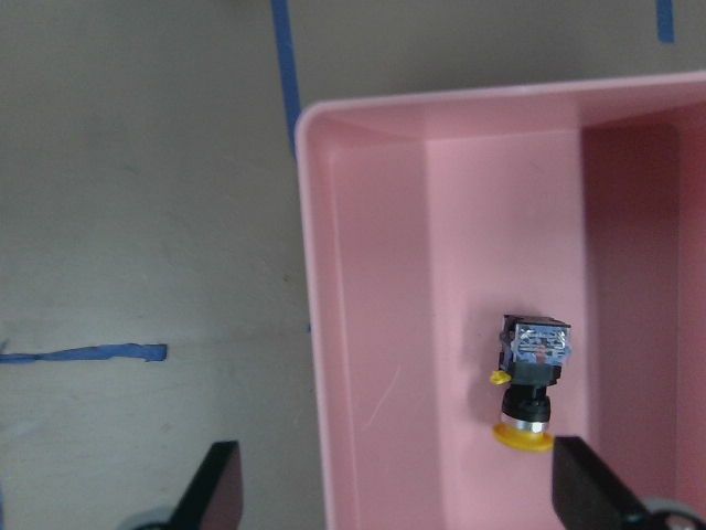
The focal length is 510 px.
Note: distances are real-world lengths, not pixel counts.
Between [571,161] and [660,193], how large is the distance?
60 millimetres

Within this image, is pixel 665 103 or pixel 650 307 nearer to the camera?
pixel 665 103

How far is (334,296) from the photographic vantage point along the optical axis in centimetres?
32.4

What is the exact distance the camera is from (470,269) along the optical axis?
328 mm

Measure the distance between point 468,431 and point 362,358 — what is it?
0.086m

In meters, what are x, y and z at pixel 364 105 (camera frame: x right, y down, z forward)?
(0.004, -0.072, 0.229)

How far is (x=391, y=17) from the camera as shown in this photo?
1.023ft

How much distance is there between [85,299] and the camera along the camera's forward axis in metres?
0.335

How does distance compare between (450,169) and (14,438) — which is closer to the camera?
(450,169)

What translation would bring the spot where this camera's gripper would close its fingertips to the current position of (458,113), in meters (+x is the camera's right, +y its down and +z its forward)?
(0.040, -0.134, 0.095)

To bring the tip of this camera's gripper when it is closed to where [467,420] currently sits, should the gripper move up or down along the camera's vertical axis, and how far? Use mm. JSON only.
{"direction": "down", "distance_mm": 43}

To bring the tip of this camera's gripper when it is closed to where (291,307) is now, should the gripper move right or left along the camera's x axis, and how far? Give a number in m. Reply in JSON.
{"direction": "left", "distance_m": 0.053}

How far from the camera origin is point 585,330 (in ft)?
1.090

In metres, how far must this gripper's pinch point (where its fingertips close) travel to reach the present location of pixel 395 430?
0.185

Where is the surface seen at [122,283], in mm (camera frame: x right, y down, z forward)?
(-151, 11, 333)

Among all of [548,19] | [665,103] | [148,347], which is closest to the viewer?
[665,103]

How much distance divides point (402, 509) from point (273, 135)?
0.259 m

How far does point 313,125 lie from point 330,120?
16 millimetres

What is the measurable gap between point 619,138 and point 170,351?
318 millimetres

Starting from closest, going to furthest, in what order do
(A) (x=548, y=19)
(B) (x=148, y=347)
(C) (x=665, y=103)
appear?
(C) (x=665, y=103) < (A) (x=548, y=19) < (B) (x=148, y=347)

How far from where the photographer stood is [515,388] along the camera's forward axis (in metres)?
0.311

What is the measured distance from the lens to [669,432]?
34.0 cm

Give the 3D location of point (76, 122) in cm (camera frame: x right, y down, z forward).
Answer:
(-17.4, -9.1, 32.0)

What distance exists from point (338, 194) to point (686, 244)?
0.728 feet

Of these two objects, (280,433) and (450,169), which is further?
(280,433)

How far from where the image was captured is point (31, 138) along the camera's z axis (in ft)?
1.055

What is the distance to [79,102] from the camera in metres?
0.319
